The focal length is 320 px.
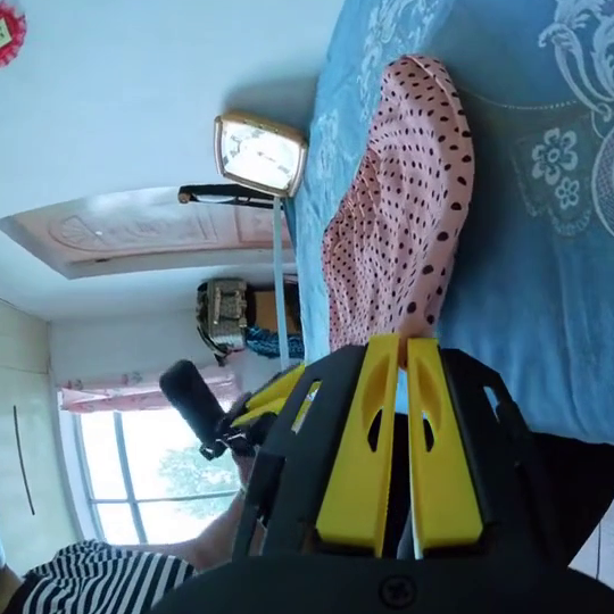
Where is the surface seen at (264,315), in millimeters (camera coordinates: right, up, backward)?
(-357, -65, -2690)

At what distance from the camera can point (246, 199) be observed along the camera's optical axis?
5.136ft

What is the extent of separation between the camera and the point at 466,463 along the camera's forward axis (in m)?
0.062

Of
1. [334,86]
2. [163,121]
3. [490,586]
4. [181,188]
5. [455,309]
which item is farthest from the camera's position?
[181,188]

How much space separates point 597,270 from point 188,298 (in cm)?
316.6

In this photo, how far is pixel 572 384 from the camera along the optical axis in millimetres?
127

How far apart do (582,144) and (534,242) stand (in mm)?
67

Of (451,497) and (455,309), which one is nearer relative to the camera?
(451,497)

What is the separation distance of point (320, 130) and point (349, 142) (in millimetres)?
333

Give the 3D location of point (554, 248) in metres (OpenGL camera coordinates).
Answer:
(0.137, 0.038, -0.143)

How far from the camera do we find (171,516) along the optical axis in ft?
9.879

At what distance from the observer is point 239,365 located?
316.5cm

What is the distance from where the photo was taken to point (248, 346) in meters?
2.890

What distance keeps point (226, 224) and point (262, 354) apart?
4.885 ft

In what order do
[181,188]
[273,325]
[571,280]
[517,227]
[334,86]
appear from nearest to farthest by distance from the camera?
[571,280], [517,227], [334,86], [181,188], [273,325]

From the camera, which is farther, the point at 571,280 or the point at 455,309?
the point at 455,309

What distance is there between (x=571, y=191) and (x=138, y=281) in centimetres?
279.2

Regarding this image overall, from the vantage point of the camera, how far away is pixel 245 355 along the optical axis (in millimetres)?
3200

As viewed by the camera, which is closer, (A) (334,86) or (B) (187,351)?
(A) (334,86)

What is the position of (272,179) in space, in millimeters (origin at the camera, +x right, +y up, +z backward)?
(-158, 514, -1274)

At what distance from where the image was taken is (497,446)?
6.2 cm

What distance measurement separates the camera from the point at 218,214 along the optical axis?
6.041ft

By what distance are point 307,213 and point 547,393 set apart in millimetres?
1014
